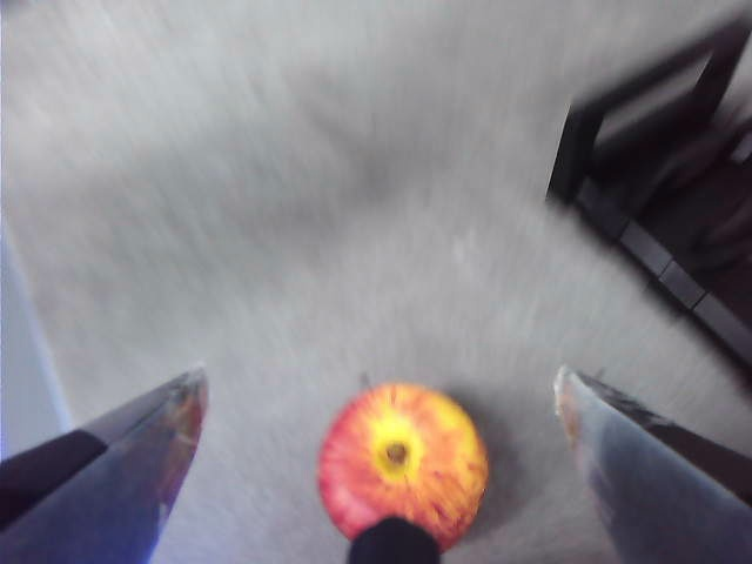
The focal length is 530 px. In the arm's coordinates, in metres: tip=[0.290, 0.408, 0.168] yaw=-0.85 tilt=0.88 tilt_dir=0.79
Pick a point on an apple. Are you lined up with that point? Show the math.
Apple: pixel (403, 451)
Going straight down, the gripper lands at: (400, 452)
Error right in the picture ≈ 0.001 m
Error up in the picture ≈ 0.000 m
Picture right, in the arm's axes = (cos(yaw), sin(yaw)) = (cos(-0.85), sin(-0.85)) = (0.660, -0.751)
Picture up, in the arm's axes = (-sin(yaw), cos(yaw)) = (0.751, 0.660)
Move = error right * picture right + error up * picture up = 0.001 * (0.660, -0.751) + 0.000 * (0.751, 0.660) = (0.001, -0.001) m
Target = tip + move = (0.290, 0.408) + (0.001, -0.001) = (0.291, 0.407) m
Length of the move = sqrt(0.001^2 + (-0.001)^2) = 0.001 m
Lined up (within 0.02 m)? 0.001 < 0.02, so yes
